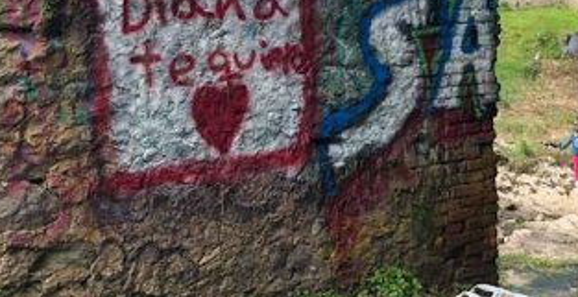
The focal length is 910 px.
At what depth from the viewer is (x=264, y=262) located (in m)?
5.12

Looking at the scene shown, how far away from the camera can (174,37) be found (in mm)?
4671

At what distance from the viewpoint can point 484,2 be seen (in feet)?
18.8

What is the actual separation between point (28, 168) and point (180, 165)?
755 mm

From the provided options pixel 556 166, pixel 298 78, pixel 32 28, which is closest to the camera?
pixel 32 28

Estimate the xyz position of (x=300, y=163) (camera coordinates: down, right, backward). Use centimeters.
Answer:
(8, 7, -516)

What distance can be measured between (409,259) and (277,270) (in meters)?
0.93

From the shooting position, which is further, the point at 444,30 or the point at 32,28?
the point at 444,30

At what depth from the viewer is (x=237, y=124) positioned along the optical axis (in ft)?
16.2

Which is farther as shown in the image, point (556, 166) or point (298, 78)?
point (556, 166)

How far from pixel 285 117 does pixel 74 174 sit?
118 cm

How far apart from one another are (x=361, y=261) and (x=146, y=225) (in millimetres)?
1380

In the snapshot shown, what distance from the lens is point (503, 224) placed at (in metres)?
11.3

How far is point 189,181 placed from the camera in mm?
4826

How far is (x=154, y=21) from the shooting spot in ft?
15.1

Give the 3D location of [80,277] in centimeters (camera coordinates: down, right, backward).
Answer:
(63, -102, -462)

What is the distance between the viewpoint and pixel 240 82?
4.91 metres

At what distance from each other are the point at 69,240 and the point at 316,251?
1423 millimetres

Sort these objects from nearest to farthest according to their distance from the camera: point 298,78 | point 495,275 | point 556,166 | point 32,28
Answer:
1. point 32,28
2. point 298,78
3. point 495,275
4. point 556,166

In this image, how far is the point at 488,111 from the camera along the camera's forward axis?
19.1 feet

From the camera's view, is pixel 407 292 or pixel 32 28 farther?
pixel 407 292

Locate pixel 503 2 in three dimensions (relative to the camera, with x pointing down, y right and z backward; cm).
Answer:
(-464, 682, -2842)

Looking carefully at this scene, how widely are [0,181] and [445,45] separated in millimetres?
2737
